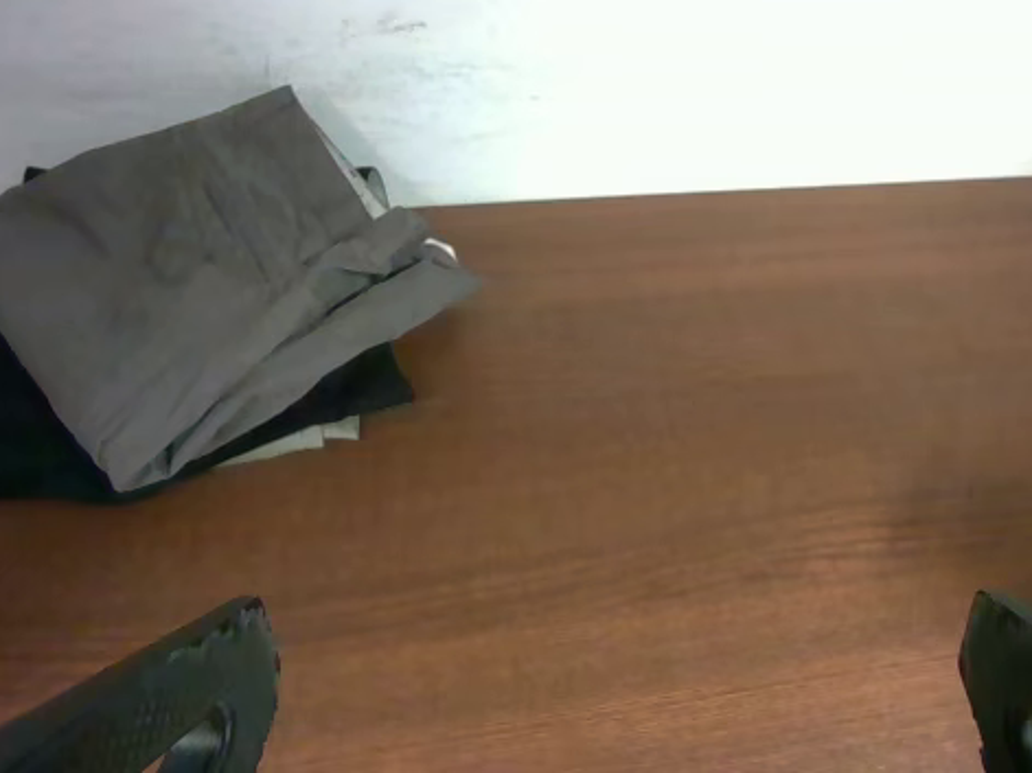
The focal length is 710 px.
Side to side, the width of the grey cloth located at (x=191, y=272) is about 25.0 centimetres.
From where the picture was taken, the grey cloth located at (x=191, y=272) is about 49.7 centimetres away.
